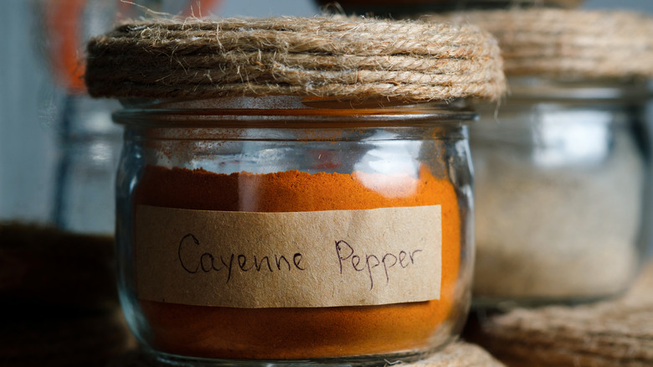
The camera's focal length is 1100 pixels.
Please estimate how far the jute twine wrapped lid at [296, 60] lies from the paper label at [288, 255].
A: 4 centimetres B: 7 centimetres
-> A
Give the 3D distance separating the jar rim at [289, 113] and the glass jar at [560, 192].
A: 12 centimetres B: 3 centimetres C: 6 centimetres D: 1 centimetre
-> A
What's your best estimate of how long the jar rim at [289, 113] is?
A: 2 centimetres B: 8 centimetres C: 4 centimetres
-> B
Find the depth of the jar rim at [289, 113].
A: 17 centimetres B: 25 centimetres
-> B
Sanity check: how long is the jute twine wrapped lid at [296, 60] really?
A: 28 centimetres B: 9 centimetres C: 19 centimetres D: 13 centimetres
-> B
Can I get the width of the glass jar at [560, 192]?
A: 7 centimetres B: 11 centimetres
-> A
